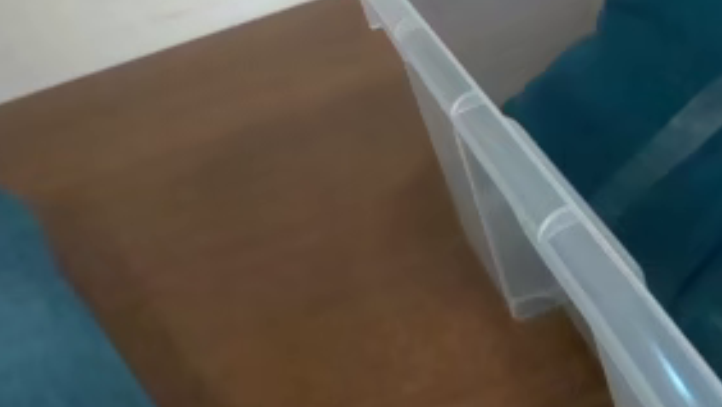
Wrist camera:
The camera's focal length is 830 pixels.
Distance, pixel [259, 116] to pixel [377, 88]? Answer in centimeters. Return JSON.
=> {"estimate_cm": 7.3}
What's the camera depth reading for pixel [672, 37]? Answer in centimeters. Return JSON.
=> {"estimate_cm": 28.4}
What's the range from the camera to pixel [185, 67]? Answer in centimeters. Return JSON.
=> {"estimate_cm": 57.8}
